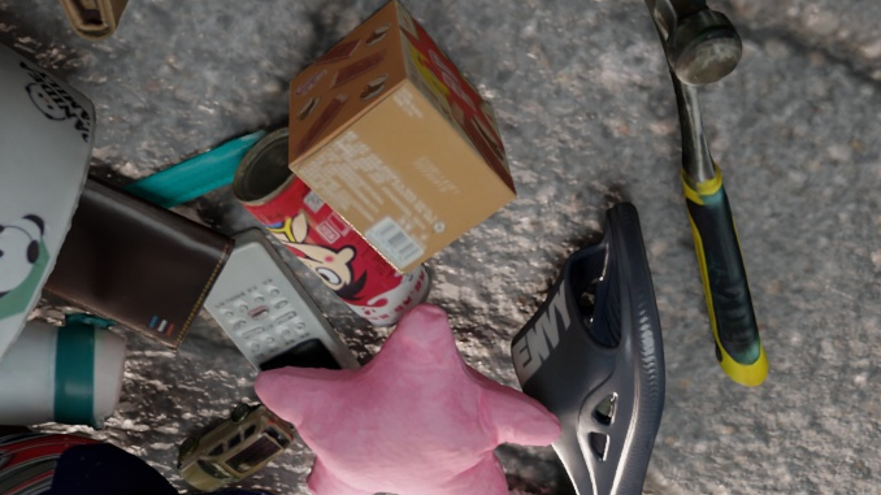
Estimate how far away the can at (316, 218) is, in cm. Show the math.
Edge pixels: (247, 151), (408, 310)
Physical size ≈ 13.2 cm
Size in the image = sqrt((408 - 247)^2 + (310 - 151)^2) = 226 px
Focal length ≈ 1190 px
Depth = focal length * physical size / size in the image = 1190 * 13.2 / 226 = 69.5 cm
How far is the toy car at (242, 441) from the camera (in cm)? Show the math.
Edge pixels: (182, 481), (282, 420)
Physical size ≈ 8.2 cm
Size in the image = sqrt((282 - 182)^2 + (481 - 420)^2) = 117 px
Depth = focal length * physical size / size in the image = 1190 * 8.2 / 117 = 83.4 cm
